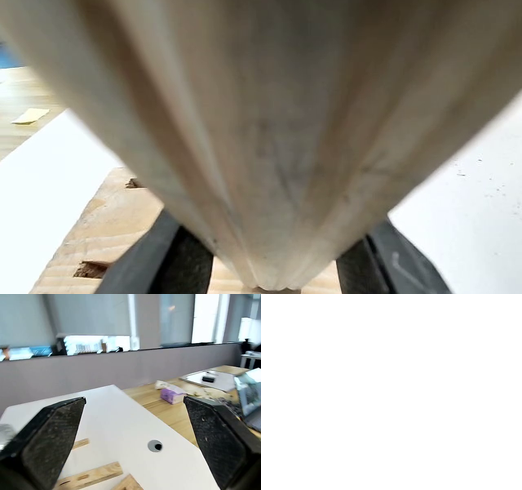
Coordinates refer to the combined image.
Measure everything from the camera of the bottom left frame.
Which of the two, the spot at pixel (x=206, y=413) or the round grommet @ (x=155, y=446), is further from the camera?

The round grommet @ (x=155, y=446).

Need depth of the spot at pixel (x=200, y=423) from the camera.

~7.8 centimetres.

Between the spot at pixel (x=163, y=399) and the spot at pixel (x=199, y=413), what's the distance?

~78.3 centimetres.

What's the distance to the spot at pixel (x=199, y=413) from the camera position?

~7.9 centimetres.

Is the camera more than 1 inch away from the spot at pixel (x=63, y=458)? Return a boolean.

True

